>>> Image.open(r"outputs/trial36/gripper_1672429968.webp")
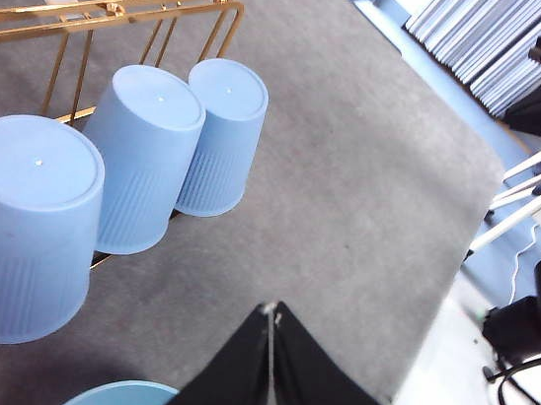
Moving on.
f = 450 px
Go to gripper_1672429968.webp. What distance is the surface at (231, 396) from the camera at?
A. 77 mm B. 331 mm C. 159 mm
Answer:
A
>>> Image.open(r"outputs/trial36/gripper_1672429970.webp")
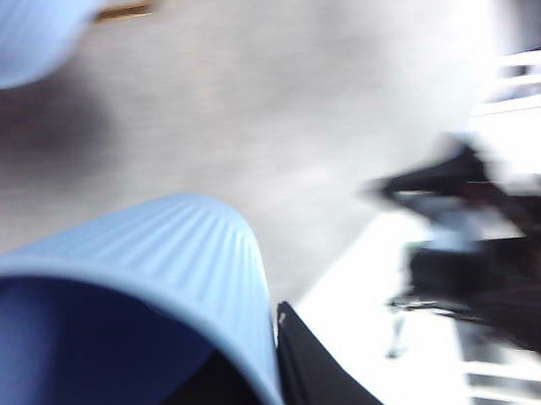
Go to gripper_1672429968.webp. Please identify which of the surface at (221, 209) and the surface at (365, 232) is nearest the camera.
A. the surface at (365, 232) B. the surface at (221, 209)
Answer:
B
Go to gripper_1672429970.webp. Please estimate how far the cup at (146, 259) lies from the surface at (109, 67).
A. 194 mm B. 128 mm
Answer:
A
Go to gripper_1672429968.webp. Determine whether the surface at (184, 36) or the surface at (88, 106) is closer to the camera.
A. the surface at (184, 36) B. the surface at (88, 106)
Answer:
B
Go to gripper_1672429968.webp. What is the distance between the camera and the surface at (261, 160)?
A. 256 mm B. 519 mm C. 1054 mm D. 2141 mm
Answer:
B
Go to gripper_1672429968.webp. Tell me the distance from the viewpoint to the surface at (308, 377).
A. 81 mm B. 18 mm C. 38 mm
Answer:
A
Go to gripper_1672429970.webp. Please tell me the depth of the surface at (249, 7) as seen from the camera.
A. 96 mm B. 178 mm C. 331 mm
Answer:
C
